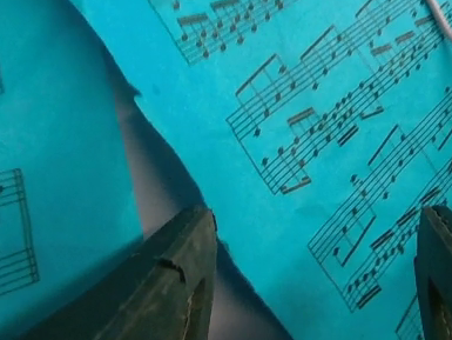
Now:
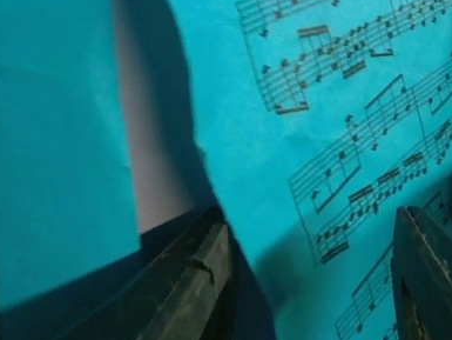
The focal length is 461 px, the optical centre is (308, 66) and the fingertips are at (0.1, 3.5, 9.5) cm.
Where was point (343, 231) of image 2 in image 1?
[372, 276]
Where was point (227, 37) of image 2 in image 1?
[223, 148]
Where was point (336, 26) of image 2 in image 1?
[321, 105]
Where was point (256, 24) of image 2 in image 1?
[248, 128]
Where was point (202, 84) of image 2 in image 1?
[208, 194]
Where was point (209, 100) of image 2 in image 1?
[219, 202]
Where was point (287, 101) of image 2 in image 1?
[290, 181]
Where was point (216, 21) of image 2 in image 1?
[211, 140]
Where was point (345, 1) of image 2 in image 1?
[324, 82]
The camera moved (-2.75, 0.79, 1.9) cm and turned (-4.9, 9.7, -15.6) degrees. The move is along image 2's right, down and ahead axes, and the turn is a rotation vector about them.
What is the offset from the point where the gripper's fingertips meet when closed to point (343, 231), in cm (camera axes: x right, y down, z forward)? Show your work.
Same point in image 1: (372, 276)
Lens distortion: small
Corrected for the turn = (372, 276) rotated by (4.9, -9.7, 15.6) degrees = (242, 229)
Disparity in x = 242 - 343 = -101 px
Pixels from centre = 242 - 308 = -66 px
Depth = (focal length * move right - pixels from centre * move ahead) / disparity = (461 * (-2.75) - (-66) * 1.9) / (-101) = (-1267.75 - (-125.4)) / (-101) = -1142.35 / (-101) = 11.3 cm
Right of the camera = (x - centre x) * depth / focal length = (343 - 308) * 11.3 / 461 = 0.9 cm
Down from the camera = (y - centre y) * depth / focal length = (231 - 66) * 11.3 / 461 = 4.0 cm
From the fingertips = (right, down, depth) - fingertips = (0.9, 4.0, 11.3) - (0.1, 3.5, 9.5) = (0.8, 0.5, 1.8) cm
Between the fingers? maybe
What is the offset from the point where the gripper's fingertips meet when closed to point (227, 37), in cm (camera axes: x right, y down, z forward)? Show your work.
Same point in image 1: (223, 148)
Lens distortion: small
Corrected for the turn = (223, 148) rotated by (4.9, -9.7, 15.6) degrees = (126, 74)
Disparity in x = 126 - 227 = -101 px
Pixels from centre = 126 - 308 = -182 px
Depth = (focal length * move right - pixels from centre * move ahead) / disparity = (461 * (-2.75) - (-182) * 1.9) / (-101) = (-1267.75 - (-345.8)) / (-101) = -921.95 / (-101) = 9.1 cm
Right of the camera = (x - centre x) * depth / focal length = (227 - 308) * 9.1 / 461 = -1.6 cm
Down from the camera = (y - centre y) * depth / focal length = (37 - 66) * 9.1 / 461 = -0.6 cm
From the fingertips = (right, down, depth) - fingertips = (-1.6, -0.6, 9.1) - (0.1, 3.5, 9.5) = (-1.7, -4.1, -0.4) cm
Between the fingers? no
